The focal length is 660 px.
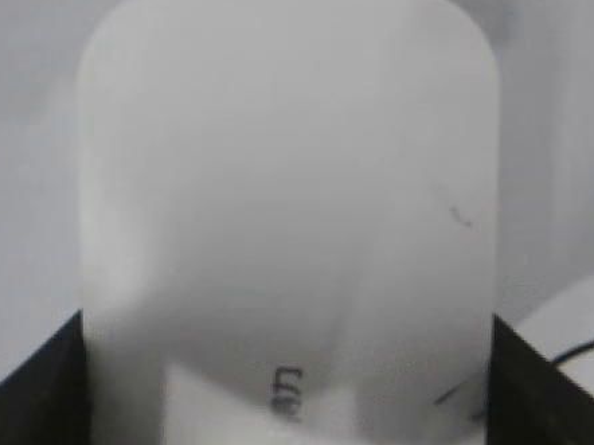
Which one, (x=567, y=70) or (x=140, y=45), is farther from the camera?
(x=567, y=70)

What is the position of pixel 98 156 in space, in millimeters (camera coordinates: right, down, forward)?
(-29, -10, 95)

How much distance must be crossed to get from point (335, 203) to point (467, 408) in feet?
0.120

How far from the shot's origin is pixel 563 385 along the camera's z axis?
9.1cm

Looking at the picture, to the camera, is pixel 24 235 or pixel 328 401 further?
pixel 24 235

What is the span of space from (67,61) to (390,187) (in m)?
0.075

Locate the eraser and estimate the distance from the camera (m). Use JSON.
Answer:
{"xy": [289, 233], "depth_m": 0.096}

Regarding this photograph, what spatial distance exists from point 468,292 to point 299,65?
4.1 cm

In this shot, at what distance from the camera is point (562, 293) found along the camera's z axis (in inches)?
5.58

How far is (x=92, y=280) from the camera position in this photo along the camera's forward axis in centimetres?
9.8

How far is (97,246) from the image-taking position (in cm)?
9.7

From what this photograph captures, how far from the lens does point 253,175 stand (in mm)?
95

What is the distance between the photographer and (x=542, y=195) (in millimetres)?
137

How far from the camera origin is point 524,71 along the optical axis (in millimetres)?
130

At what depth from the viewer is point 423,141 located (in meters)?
0.095

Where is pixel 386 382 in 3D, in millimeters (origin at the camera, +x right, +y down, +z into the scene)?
(13, 24, 99)
